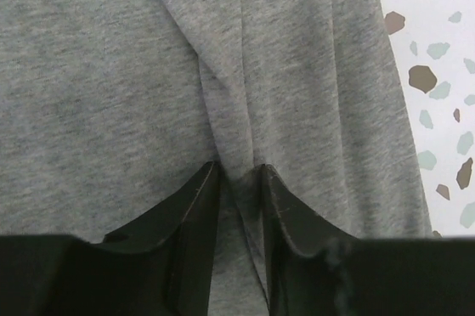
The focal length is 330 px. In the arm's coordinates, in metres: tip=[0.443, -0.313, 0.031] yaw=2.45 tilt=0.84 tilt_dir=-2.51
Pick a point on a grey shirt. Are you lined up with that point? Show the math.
Grey shirt: pixel (161, 42)
Where the gripper would land if lowered straight down: (238, 168)
Gap right in the picture ≈ -0.034 m
Gap up in the picture ≈ 0.055 m
Picture right, in the arm's axes = (cos(yaw), sin(yaw)) = (cos(2.45), sin(2.45)) = (-0.770, 0.638)
Picture up, in the arm's axes = (-sin(yaw), cos(yaw)) = (-0.638, -0.770)
Move = gap right × picture right + gap up × picture up = -0.034 × (-0.770, 0.638) + 0.055 × (-0.638, -0.770) = (-0.009, -0.064) m
New position = tip + move = (0.443, -0.313) + (-0.009, -0.064) = (0.434, -0.377) m
Length of the move = √((-0.009)² + (-0.064)²) = 0.065 m
Lined up (within 0.02 m)? 0.065 ≥ 0.02, so no
